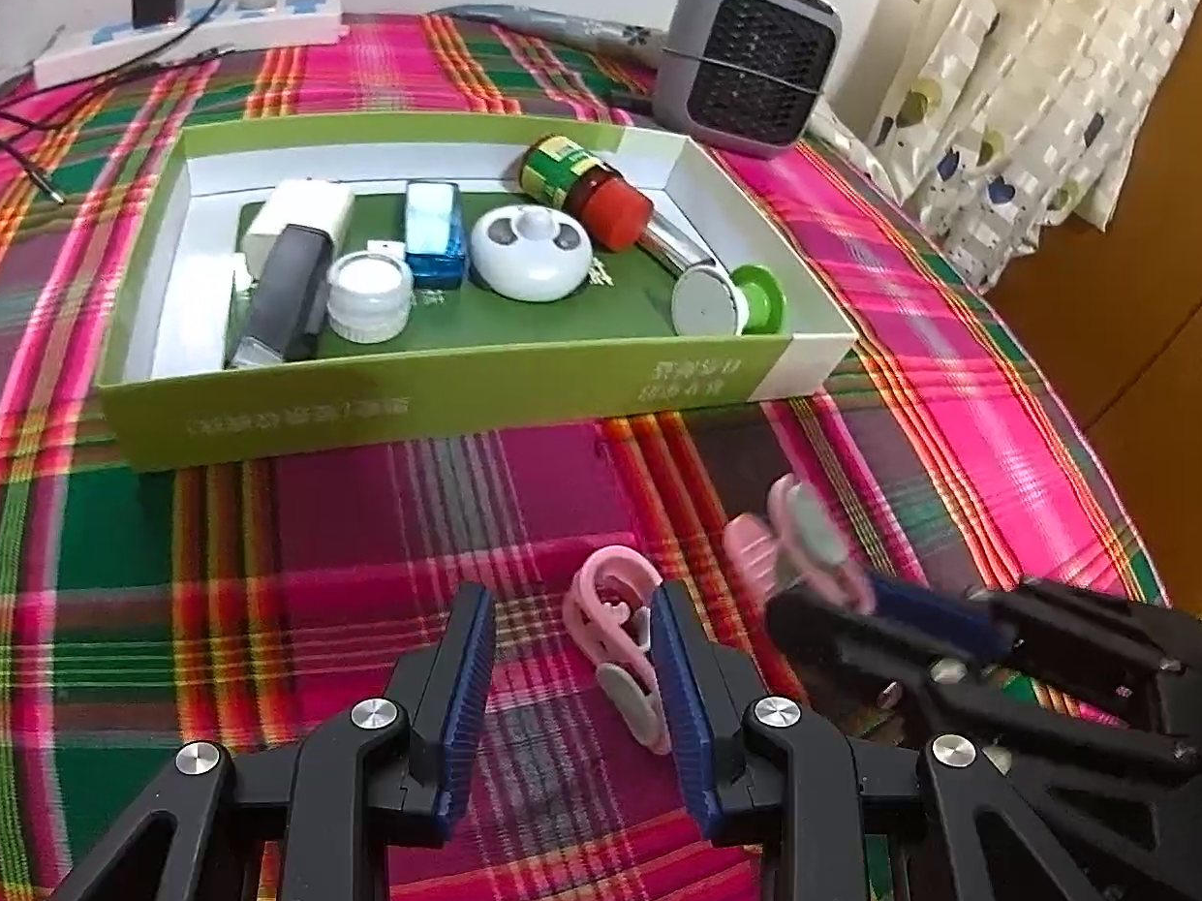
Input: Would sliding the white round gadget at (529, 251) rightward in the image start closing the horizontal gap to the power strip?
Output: no
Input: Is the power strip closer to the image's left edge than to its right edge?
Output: yes
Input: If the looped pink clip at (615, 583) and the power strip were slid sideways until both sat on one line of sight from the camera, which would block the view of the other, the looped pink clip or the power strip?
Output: the looped pink clip
